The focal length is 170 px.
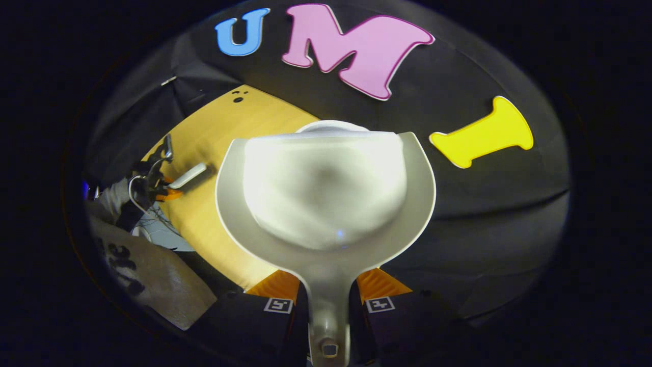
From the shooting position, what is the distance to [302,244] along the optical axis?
151 mm

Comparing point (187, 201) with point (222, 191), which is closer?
point (222, 191)

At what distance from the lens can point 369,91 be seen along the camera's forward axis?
0.352 m

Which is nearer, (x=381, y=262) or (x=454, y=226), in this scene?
(x=381, y=262)

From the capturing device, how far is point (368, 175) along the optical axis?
6.62 inches

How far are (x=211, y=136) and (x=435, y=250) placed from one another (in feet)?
3.504

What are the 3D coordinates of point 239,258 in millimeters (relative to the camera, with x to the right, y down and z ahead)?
(-265, 243, 400)

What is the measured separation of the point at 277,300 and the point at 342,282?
0.050 meters

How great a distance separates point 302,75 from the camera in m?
0.419

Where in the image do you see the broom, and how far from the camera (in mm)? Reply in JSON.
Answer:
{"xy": [188, 176], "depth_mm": 363}

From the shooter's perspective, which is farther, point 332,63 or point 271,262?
point 332,63

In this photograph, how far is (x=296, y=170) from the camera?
171 millimetres

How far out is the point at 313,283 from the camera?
0.318 ft

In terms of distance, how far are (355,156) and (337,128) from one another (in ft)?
0.781

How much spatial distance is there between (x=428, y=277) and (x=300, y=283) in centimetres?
66.9

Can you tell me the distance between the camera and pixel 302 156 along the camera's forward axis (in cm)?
17.1

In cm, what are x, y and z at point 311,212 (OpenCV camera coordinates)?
(-1.6, 2.9, 16.4)

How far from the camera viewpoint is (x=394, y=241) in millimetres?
126

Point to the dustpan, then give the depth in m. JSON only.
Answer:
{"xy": [326, 199], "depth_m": 0.167}
